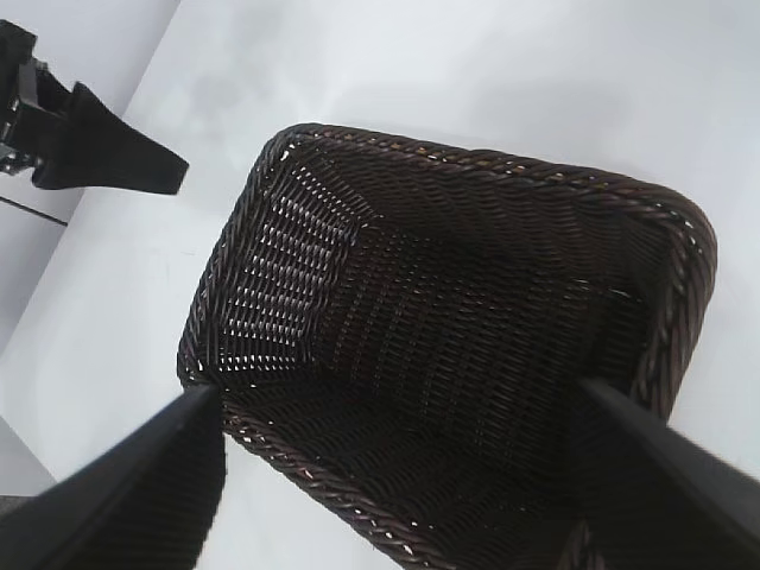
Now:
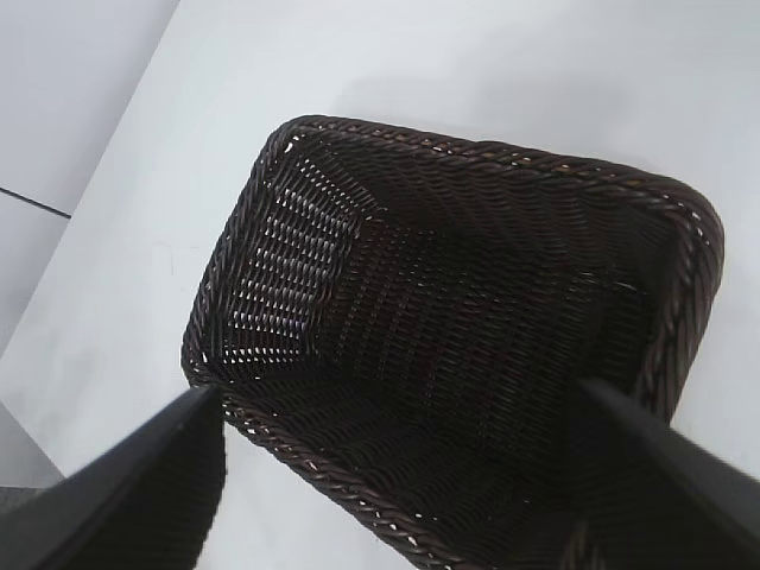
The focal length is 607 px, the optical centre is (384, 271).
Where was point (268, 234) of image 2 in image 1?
[264, 242]
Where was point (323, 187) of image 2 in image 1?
[319, 194]
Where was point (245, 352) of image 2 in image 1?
[240, 359]
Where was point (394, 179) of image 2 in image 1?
[390, 187]
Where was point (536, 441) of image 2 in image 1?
[531, 448]
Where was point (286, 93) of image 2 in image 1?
[283, 101]
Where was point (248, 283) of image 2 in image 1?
[244, 290]
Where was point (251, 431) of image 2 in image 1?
[246, 439]
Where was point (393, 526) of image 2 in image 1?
[389, 535]
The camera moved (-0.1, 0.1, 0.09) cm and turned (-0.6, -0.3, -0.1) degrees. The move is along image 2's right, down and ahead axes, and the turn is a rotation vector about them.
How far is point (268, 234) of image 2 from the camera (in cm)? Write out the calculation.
Same point in image 1: (264, 242)
Lens distortion: small
With the camera's turn undone = (264, 242) rotated by (0.6, 0.3, 0.1) degrees = (267, 235)
Disparity in x = 267 - 268 = -1 px, too small to triangulate
Estimated depth ≈ 42.5 cm
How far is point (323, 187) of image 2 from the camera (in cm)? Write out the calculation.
Same point in image 1: (319, 194)
Lens distortion: small
With the camera's turn undone = (319, 194) rotated by (0.6, 0.3, 0.1) degrees = (322, 187)
Disparity in x = 322 - 323 = -1 px, too small to triangulate
Estimated depth ≈ 44.2 cm
